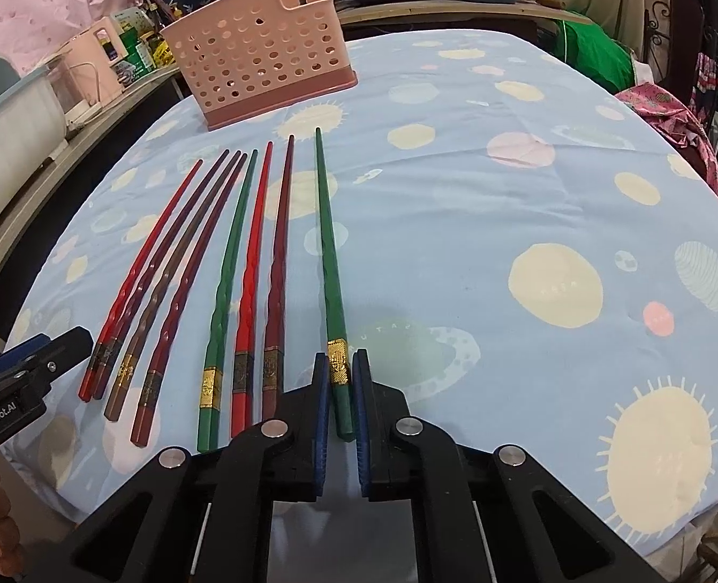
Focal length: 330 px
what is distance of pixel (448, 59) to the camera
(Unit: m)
0.318 m.

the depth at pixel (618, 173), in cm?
15.9 cm.

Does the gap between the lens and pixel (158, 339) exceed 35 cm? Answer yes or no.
No.

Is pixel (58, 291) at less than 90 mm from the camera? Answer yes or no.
No.

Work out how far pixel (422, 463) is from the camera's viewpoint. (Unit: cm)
6.3 cm.

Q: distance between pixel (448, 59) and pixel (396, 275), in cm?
33.1 cm.

